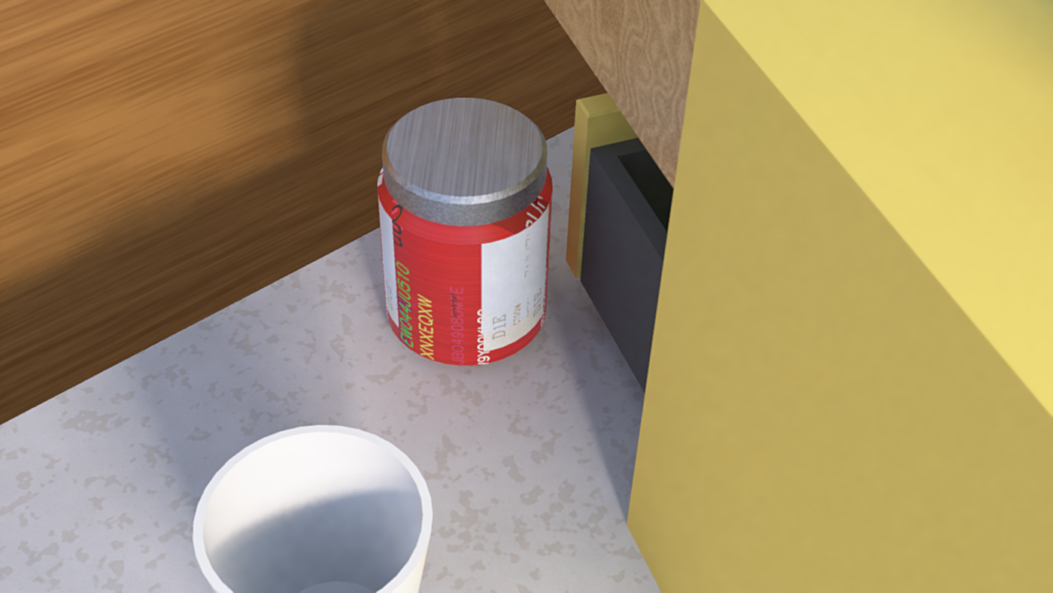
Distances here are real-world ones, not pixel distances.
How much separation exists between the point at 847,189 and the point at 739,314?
0.08 meters

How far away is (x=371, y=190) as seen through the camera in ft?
2.76

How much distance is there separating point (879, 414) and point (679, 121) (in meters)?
0.16

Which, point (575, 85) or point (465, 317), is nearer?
point (465, 317)

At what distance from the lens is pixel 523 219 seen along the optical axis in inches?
19.96

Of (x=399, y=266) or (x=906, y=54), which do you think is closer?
(x=906, y=54)

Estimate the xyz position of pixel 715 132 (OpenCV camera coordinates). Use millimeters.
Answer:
(50, -43, 346)

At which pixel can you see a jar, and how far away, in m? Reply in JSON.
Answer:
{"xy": [465, 230], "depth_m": 0.500}

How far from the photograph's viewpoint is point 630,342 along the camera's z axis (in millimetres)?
530

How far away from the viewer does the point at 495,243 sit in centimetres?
50.3

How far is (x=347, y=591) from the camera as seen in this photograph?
47.6 cm

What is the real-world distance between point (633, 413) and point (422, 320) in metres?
0.10

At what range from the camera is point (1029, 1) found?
0.34 metres

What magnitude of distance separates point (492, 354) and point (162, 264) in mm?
291

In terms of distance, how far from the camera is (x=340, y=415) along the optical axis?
53.8cm

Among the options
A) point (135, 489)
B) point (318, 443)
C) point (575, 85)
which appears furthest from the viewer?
point (575, 85)

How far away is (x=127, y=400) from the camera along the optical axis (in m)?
0.54

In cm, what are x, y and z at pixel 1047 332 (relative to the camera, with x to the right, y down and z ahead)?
(10.2, 0.7, 25.6)
